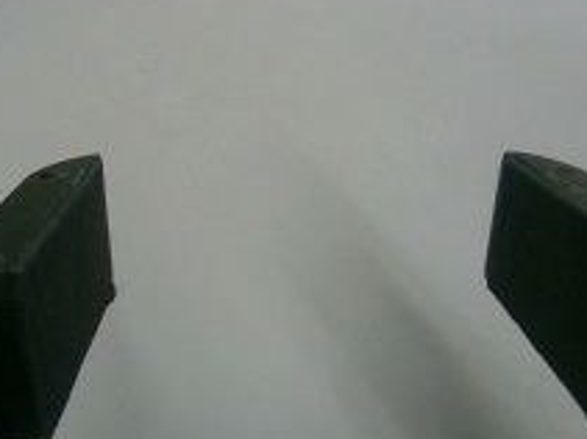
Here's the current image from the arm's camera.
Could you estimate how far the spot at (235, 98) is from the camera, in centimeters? 19.4 centimetres.
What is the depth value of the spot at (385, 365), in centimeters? Its depth is about 14.2 centimetres.
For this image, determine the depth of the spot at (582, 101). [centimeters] Its depth is about 16.6 centimetres.
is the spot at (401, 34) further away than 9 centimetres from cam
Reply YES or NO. YES
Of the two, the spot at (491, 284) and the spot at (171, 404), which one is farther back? Looks like the spot at (171, 404).
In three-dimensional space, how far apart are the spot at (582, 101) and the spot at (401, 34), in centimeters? Close to 5.7 centimetres.
